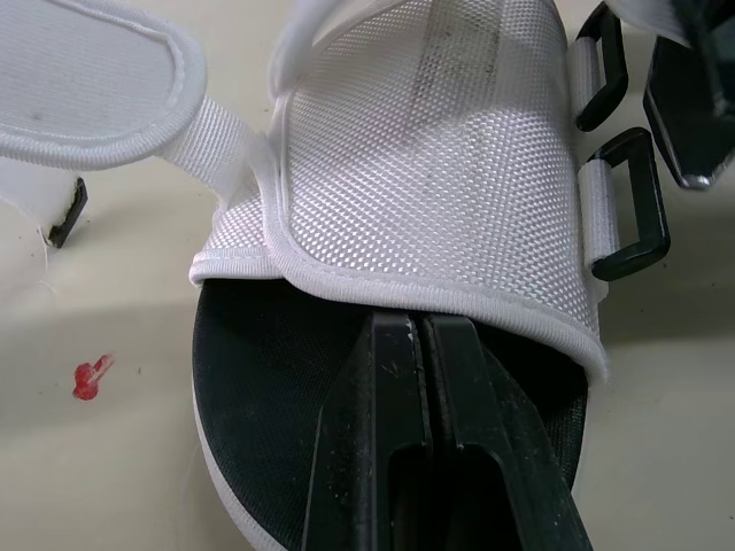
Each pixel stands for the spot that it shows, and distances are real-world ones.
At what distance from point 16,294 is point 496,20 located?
7.00 inches

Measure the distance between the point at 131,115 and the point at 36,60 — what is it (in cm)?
1.9

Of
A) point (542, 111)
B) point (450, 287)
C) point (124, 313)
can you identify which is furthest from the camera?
point (124, 313)

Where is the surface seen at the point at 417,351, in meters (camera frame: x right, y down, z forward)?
(0.008, 0.012, 0.072)

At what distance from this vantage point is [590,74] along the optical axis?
120 millimetres

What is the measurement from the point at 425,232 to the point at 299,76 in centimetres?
5.8

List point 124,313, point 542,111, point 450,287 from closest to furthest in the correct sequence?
point 450,287 → point 542,111 → point 124,313

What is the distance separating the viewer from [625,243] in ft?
0.35

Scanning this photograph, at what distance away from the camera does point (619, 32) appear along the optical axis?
0.393ft

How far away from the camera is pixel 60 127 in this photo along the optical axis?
0.295 feet

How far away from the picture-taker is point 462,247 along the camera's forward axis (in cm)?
8.9

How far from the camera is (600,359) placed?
0.305 ft

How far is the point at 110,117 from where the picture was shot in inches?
3.70

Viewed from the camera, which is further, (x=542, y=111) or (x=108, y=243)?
(x=108, y=243)

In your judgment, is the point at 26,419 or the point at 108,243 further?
the point at 108,243

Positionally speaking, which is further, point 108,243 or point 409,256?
point 108,243

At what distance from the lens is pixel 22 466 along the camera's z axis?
0.12m

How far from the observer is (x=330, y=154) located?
0.351 ft

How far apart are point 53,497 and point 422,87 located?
0.14m

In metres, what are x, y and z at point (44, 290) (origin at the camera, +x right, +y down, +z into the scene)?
(-0.114, 0.005, 0.156)

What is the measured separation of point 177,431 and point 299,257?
0.07 meters

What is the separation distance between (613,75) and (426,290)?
80 mm

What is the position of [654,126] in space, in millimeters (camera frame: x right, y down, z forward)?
(70, -37, 109)
